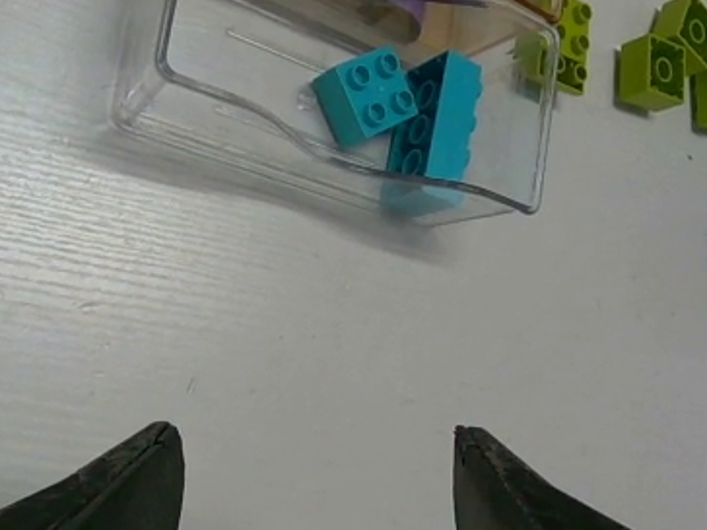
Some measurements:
Question: Set the gripper width for the cyan lego located at x=364, y=96: how wide is it? Give it in centimetres. Return JSON.
Answer: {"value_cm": 3.8}

